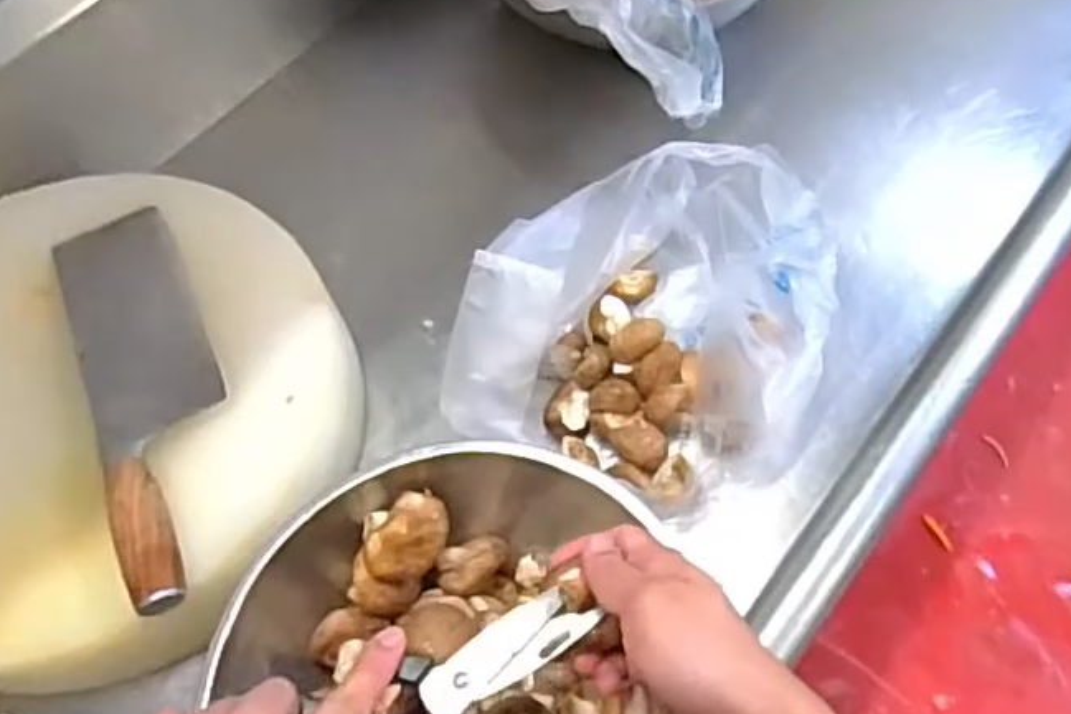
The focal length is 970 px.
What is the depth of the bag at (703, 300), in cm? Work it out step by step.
Opposite edges: (452, 330), (831, 330)
Physical size: about 27.0 cm
Size in the image = 831 - 452 = 379 px
Distance from the camera = focal length * physical size / size in the image = 970 * 27.0 / 379 = 69.1 cm
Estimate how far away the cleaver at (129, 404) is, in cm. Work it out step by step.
Opposite edges: (106, 222), (183, 598)
Physical size: about 25.1 cm
Size in the image = sqrt((183 - 106)^2 + (598 - 222)^2) = 384 px
Distance from the camera = focal length * physical size / size in the image = 970 * 25.1 / 384 = 63.4 cm
